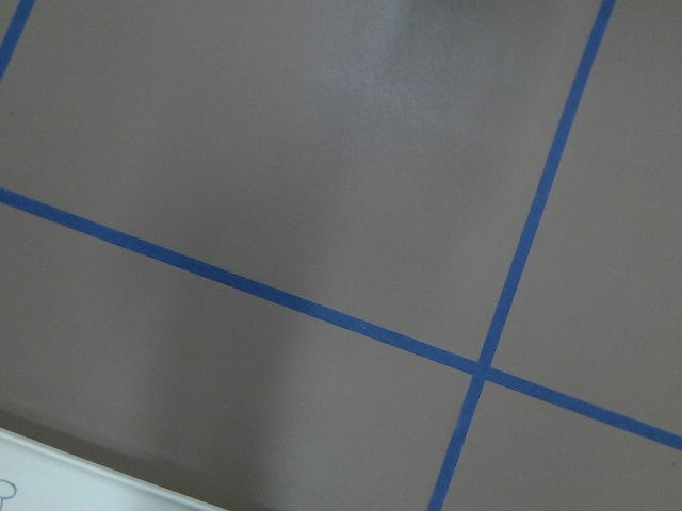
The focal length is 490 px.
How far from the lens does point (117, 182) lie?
1.159 ft

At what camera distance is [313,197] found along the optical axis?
0.361 meters

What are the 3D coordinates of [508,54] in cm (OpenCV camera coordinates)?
(12.8, -15.2, 37.5)

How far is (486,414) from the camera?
1.191ft

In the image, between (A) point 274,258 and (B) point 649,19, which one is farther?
(B) point 649,19

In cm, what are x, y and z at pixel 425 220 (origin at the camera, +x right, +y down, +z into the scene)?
(6.3, -2.4, 36.6)

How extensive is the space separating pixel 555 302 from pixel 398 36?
0.233 metres

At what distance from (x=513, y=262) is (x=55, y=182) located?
0.338 meters

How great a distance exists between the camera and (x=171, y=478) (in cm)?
34.7

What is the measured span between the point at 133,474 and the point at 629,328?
0.379 m

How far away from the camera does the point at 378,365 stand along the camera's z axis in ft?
1.180

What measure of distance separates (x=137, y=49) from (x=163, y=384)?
0.800ft

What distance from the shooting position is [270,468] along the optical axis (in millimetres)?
352

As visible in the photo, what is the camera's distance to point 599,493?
0.366 m

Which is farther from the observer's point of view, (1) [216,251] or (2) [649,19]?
(2) [649,19]

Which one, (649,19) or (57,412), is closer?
(57,412)

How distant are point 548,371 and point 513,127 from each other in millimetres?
186

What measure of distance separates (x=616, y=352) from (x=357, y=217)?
0.221m

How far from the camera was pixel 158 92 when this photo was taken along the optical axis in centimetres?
35.7

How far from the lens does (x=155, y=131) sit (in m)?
0.356

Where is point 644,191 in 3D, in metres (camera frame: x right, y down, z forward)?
(0.233, -0.048, 0.377)
